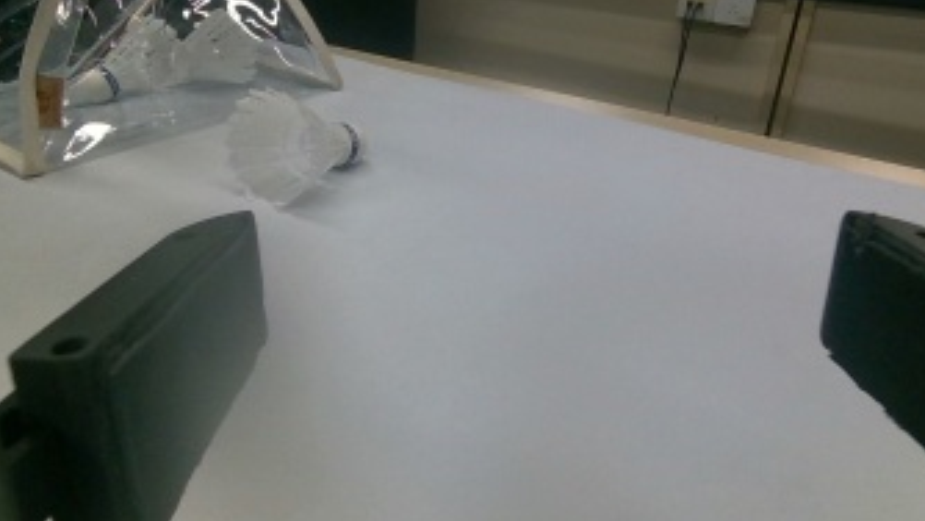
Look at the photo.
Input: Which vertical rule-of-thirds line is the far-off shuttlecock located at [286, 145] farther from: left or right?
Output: Right
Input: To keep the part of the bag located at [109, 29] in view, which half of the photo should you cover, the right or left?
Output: Right
